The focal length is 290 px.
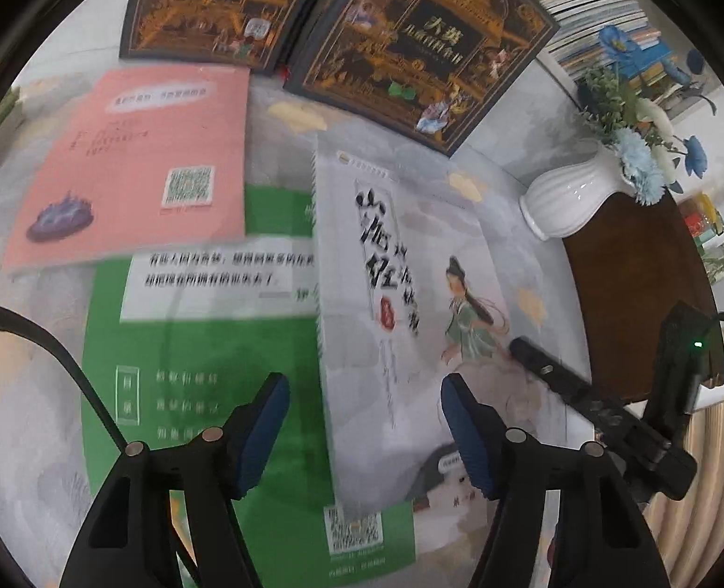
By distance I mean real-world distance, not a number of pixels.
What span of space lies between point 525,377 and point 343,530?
19.0 cm

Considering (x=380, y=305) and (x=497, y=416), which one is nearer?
(x=497, y=416)

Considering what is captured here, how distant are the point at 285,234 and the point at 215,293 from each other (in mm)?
49

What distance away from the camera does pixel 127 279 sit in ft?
0.343

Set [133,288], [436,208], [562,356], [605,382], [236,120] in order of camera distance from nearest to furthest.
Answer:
1. [133,288]
2. [236,120]
3. [436,208]
4. [562,356]
5. [605,382]

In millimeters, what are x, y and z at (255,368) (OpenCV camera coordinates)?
(-47, 32, 117)

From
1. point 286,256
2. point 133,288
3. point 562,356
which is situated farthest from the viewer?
point 562,356

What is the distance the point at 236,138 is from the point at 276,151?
0.104 ft

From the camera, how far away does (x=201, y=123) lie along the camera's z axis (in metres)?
0.157

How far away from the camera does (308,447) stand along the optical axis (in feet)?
0.372

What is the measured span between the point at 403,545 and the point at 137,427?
14.6 centimetres

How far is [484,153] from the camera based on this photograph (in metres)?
0.362

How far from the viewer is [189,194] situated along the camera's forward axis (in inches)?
5.34

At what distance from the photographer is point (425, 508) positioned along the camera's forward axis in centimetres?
13.3

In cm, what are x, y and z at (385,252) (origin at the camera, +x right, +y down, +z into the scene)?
(1.4, -2.5, 17.0)

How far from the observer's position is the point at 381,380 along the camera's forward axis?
13.7 centimetres

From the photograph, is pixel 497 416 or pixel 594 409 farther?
pixel 594 409

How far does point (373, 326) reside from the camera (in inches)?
5.77

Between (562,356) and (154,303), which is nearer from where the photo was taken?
(154,303)

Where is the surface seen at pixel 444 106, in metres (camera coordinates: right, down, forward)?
(0.084, -0.194, 0.243)

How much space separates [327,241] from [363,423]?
0.092 metres

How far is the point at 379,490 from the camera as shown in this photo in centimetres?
11.5

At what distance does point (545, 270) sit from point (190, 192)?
1.266 feet
